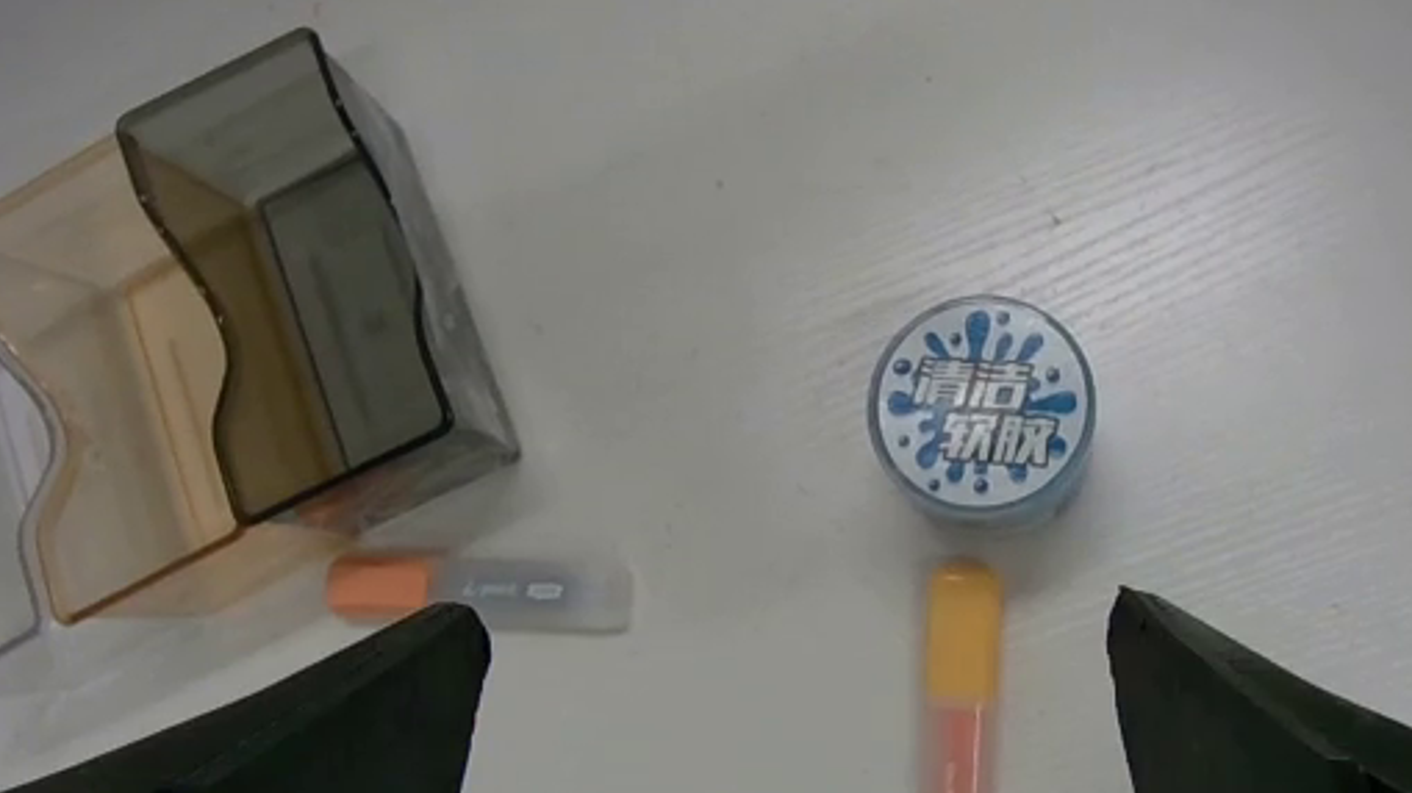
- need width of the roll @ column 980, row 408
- My estimate is 6.4 centimeters.
